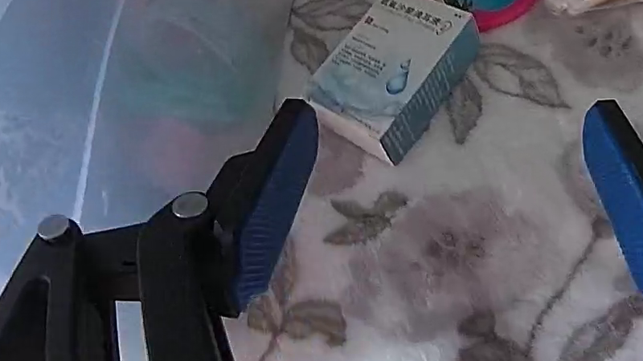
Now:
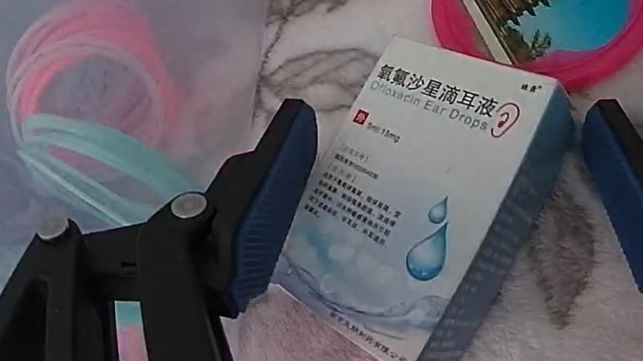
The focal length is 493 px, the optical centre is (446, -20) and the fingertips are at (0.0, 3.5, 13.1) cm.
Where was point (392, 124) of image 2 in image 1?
[385, 25]
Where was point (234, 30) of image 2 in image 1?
out of view
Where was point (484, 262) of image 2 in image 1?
[424, 92]
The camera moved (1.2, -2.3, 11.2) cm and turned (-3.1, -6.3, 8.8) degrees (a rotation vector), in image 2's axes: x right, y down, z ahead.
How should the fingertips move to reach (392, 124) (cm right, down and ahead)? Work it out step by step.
Match in image 1: (385, 25)
Lens distortion: small
Corrected for the turn = (385, 25) rotated by (3.1, 6.3, -8.8) degrees = (445, 3)
Parallax in y = 3 - 124 = -121 px
Pixels from centre = 3 - (-20) = 23 px
Depth = (focal length * move down - pixels from centre * move ahead) / parallax = (493 * (-2.3) - 23 * 11.2) / (-121) = (-1133.9 - 257.6) / (-121) = -1391.5 / (-121) = 11.5 cm
Right of the camera = (x - centre x) * depth / focal length = (392 - 446) * 11.5 / 493 = -1.3 cm
Down from the camera = (y - centre y) * depth / focal length = (124 - (-20)) * 11.5 / 493 = 3.4 cm
Offset = (right, down, depth) - fingertips = (-1.3, 3.4, 11.5) - (0.0, 3.5, 13.1) = (-1.3, -0.1, -1.6) cm
Is that point where the fingertips would close? yes
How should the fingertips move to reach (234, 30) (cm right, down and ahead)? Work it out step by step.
Match in image 1: out of view, so can't triangulate
Estimated depth: about 16.0 cm
Right of the camera: about -7.4 cm
Down from the camera: about 1.8 cm
Offset = (right, down, depth) - fingertips = (-7.4, 1.8, 16.0) - (0.0, 3.5, 13.1) = (-7.4, -1.7, 2.9) cm
Is that point where the fingertips would close? no
